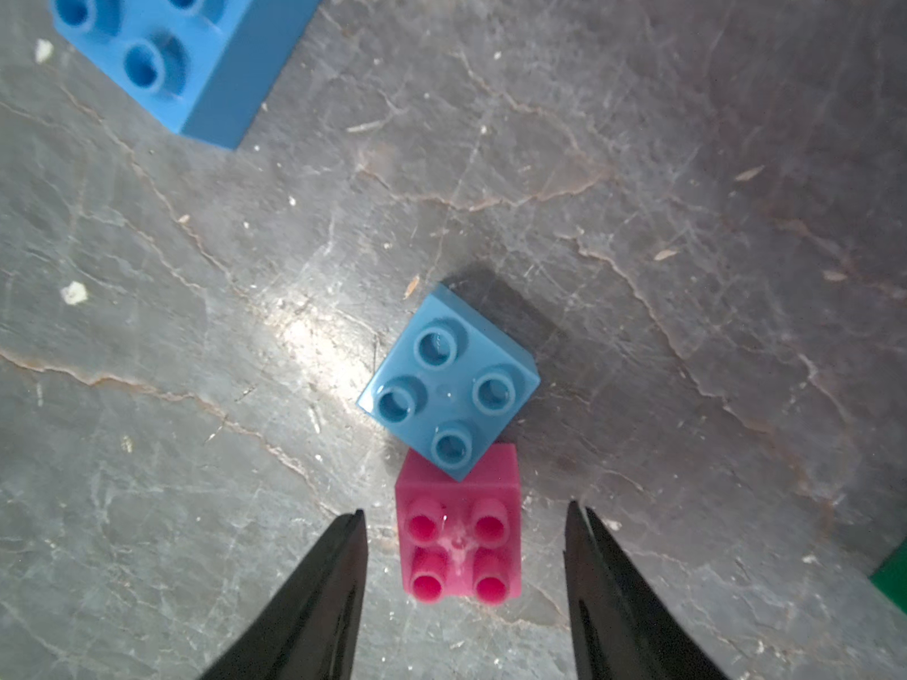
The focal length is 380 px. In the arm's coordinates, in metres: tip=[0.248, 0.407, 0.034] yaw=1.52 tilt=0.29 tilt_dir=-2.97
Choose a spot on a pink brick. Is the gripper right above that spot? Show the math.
Pink brick: pixel (457, 518)
Going straight down, the gripper lands at: (462, 546)
Error right in the image ≈ 0.000 m
Error up in the image ≈ 0.008 m
Image right, in the arm's axes = (cos(yaw), sin(yaw)) = (cos(1.52), sin(1.52)) = (0.051, 0.999)
Image up, in the arm's axes = (-sin(yaw), cos(yaw)) = (-0.999, 0.051)
Move = error right · image right + error up · image up = 0.000 · (0.051, 0.999) + 0.008 · (-0.999, 0.051) = (-0.008, 0.000) m
New position = tip + move = (0.248, 0.407) + (-0.008, 0.000) = (0.240, 0.407) m
Length of the move = √((-0.008)² + 0.000²) = 0.008 m
Lined up (within 0.02 m)? 0.008 < 0.02, so yes
